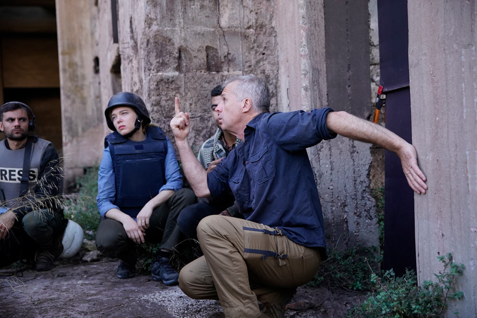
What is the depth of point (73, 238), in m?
4.402
